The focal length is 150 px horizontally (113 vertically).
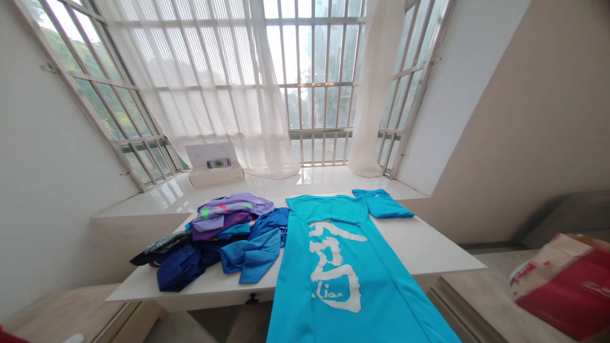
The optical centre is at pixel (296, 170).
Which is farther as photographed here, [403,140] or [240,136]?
[240,136]

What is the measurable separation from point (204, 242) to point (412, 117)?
48.09 inches

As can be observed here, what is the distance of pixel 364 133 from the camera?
1121 mm

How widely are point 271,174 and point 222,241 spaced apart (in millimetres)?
831

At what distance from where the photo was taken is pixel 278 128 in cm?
115.8

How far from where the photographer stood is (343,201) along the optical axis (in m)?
0.665

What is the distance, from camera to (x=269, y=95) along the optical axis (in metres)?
1.049

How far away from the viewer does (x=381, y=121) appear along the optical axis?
1.063 meters

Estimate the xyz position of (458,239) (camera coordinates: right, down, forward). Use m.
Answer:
(0.876, 0.496, 0.799)

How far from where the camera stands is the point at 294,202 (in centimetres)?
67.8

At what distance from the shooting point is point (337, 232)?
498mm

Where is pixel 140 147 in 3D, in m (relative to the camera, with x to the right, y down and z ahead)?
(-1.093, -0.214, 1.027)

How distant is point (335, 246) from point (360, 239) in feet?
0.287

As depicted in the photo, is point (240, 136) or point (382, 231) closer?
point (382, 231)

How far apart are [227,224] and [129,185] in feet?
3.474

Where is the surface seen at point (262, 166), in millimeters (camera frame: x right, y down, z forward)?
(-291, -44, 1247)

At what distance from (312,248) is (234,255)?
21.7 cm

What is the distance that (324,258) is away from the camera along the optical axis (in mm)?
407

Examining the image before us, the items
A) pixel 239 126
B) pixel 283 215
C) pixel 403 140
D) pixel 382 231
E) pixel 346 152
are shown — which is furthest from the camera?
pixel 346 152

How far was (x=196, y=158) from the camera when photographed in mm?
1140

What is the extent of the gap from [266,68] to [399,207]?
1.297 meters

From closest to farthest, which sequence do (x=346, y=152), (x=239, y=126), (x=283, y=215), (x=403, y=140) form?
(x=283, y=215)
(x=403, y=140)
(x=239, y=126)
(x=346, y=152)

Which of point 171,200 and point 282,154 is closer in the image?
point 282,154
